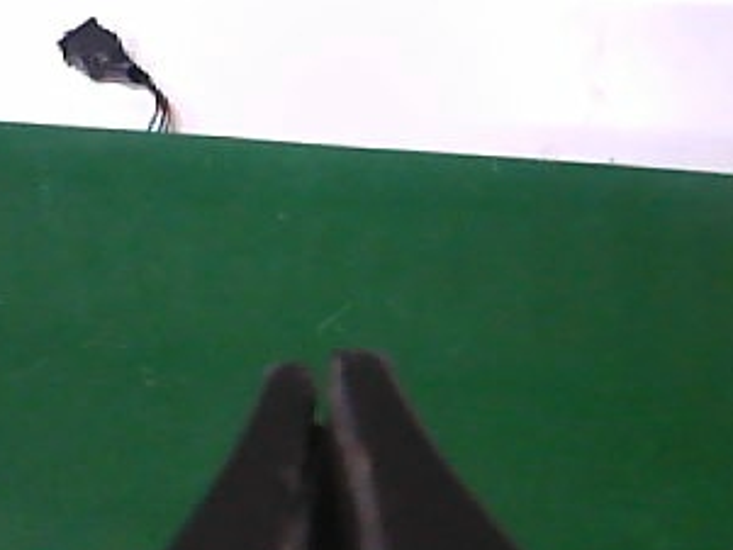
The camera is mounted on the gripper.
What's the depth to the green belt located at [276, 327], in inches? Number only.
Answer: 13.7
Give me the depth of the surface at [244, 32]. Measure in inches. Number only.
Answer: 20.2
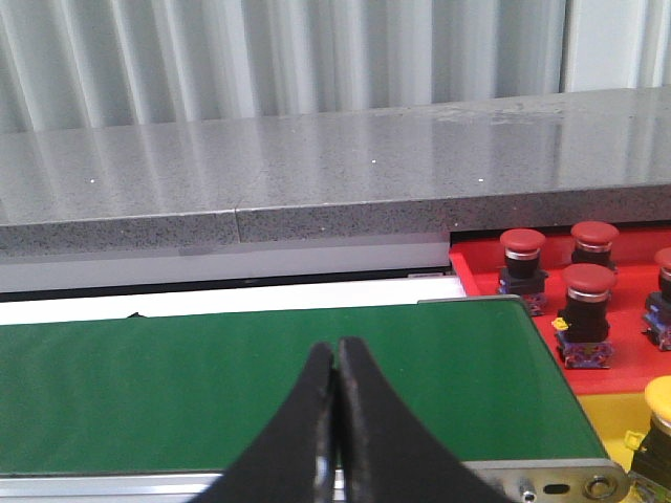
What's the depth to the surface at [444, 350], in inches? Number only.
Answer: 13.0
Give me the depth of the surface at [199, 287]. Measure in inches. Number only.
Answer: 23.3
